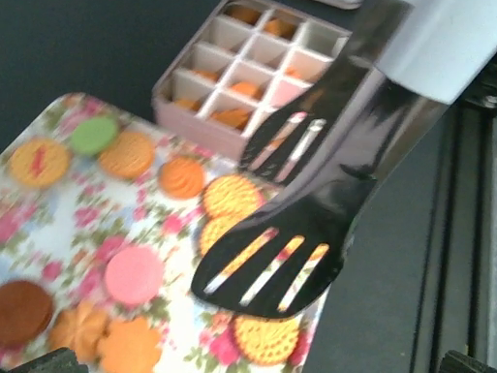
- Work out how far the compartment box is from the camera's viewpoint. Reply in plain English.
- About 41.4 cm.
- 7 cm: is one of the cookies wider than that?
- no
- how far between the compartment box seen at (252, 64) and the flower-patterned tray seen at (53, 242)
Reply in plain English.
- Somewhere around 23.6 cm.
